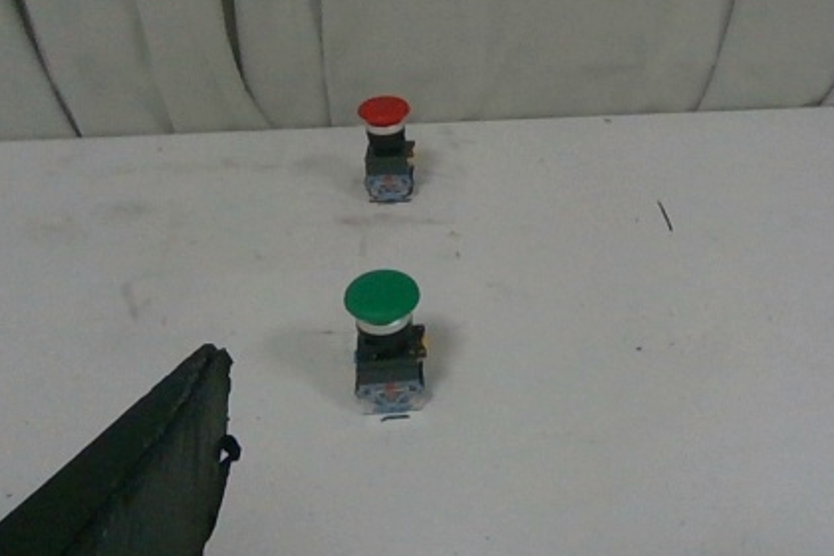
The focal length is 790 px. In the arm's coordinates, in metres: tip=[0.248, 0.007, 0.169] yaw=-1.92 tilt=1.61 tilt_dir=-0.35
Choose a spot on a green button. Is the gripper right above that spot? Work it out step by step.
Green button: at (384, 342)
Spot straight below the gripper: below the picture
Error right in the picture ~ -0.050 m
Error up in the picture ~ 0.235 m
Picture right, in the arm's axes = (cos(yaw), sin(yaw)) = (cos(-1.92), sin(-1.92)) = (-0.342, -0.940)
Picture up, in the arm's axes = (-sin(yaw), cos(yaw)) = (0.940, -0.342)
Move = error right * picture right + error up * picture up = -0.050 * (-0.342, -0.940) + 0.235 * (0.940, -0.342) = (0.238, -0.033) m
Goal = tip + move = (0.248, 0.007) + (0.238, -0.033) = (0.486, -0.026) m
Distance to move = sqrt(0.238**2 + (-0.033)**2) = 0.240 m
Lined up (within 0.02 m)? 0.240 >= 0.02, so no
